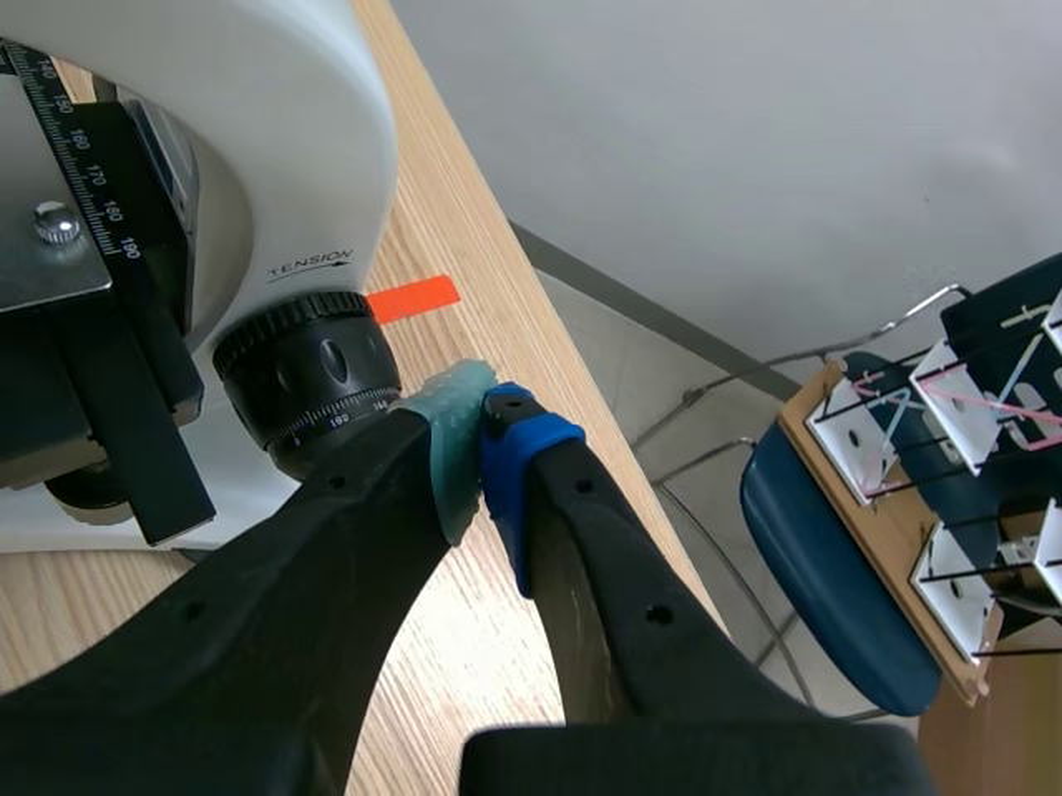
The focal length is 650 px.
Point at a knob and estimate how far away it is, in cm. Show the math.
Pixel: (316, 388)
Endpoints: (239, 418), (385, 337)
Size in pixels = √((385 − 239)² + (418 − 337)²) = 167 px
Real size ≈ 5.5 cm
Distance = focal length × real size ÷ size in pixels = 650 × 5.5 ÷ 167 = 21.4 cm
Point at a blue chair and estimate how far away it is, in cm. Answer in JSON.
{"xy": [832, 566], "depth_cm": 92.0}
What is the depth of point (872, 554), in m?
0.94
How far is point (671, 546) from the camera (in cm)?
43.4
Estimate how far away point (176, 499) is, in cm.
13.9
